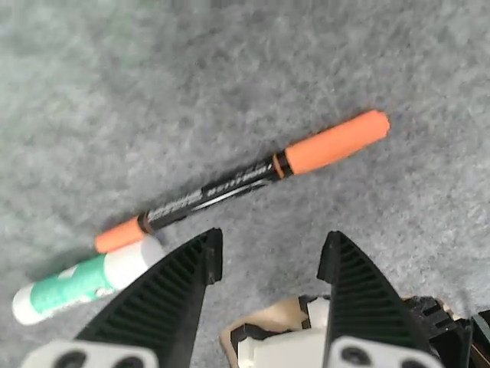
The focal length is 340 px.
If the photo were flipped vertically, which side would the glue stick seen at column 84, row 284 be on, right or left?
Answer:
Left
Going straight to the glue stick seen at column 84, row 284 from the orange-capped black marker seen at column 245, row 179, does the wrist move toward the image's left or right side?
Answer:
Left
